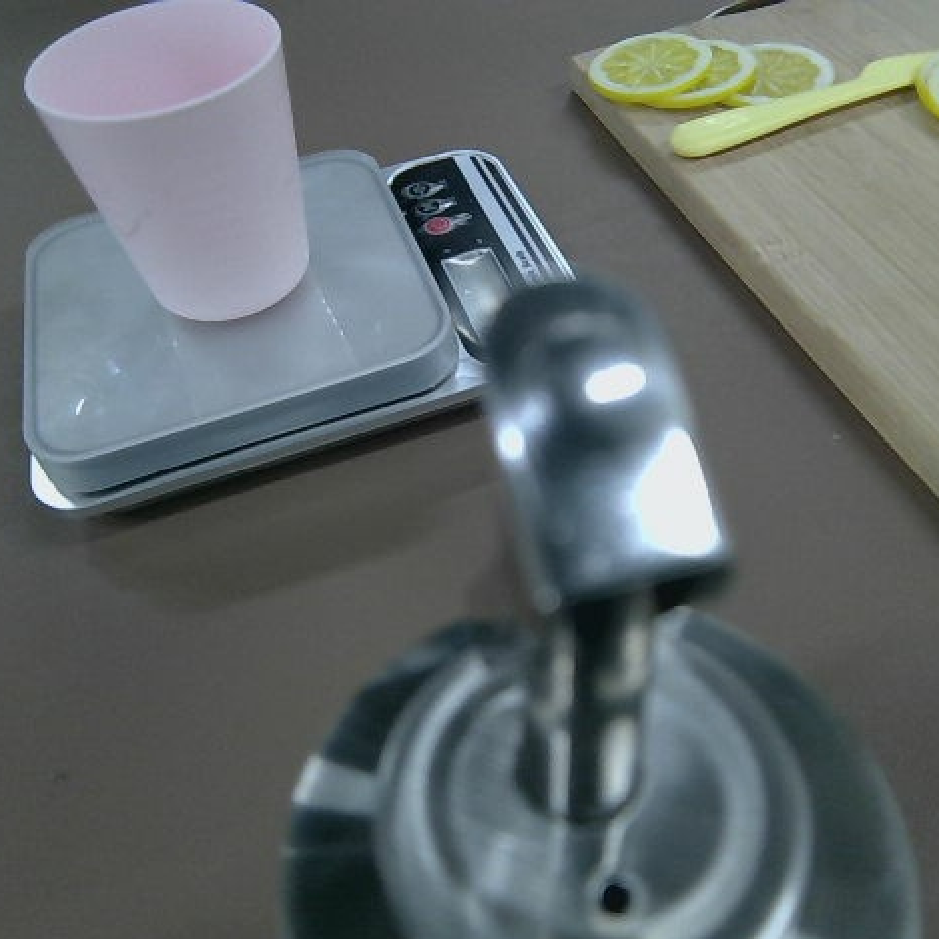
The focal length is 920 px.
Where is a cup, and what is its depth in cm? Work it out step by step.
Pixel: (200, 240)
Edges: (76, 175), (296, 145)
Apparent span = sqrt((296 - 76)^2 + (175 - 145)^2) = 222 px
Actual span: about 6.6 cm
Depth = focal length * actual span / apparent span = 920 * 6.6 / 222 = 27.4 cm
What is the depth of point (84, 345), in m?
0.324
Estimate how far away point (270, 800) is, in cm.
25.0
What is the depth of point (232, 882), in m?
0.237
